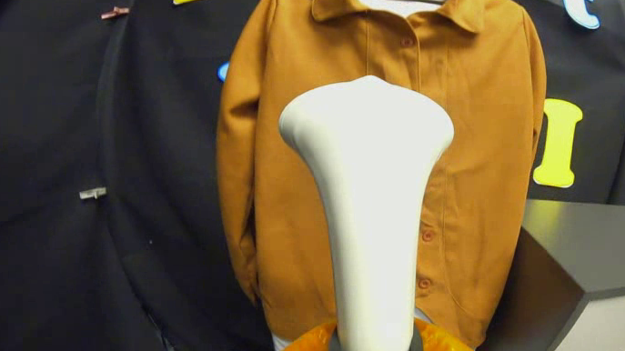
Input: Tell me the distance between the camera and the spot at pixel (317, 115). Answer in centimetres.
Output: 11.8
Input: Tell me the distance between the camera and the steamer seen at (368, 221). Answer in centimetres.
Output: 10.5
Input: Tell me the distance between the camera and the hanging jacket seen at (463, 130). Answer in centimetres.
Output: 31.9
Input: Tell me the distance between the camera and the spot at pixel (215, 42). Answer in centimetres.
Output: 72.4
Input: Tell me the distance between the camera and the spot at pixel (563, 237). Answer in centimetres.
Output: 25.8
Input: Tell me the distance between the camera and the spot at pixel (231, 157). Answer in centimetres.
Output: 37.2
